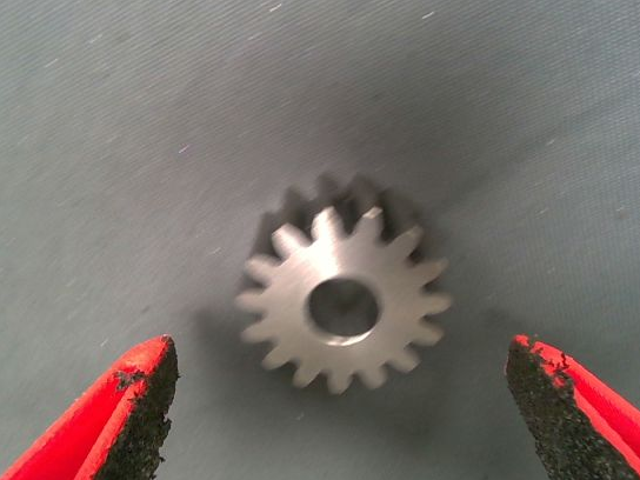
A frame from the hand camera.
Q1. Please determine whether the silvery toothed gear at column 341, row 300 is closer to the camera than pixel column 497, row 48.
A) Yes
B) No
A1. B

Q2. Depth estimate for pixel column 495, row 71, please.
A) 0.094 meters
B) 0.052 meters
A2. A

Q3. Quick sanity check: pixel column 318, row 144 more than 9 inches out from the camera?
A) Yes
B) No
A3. B

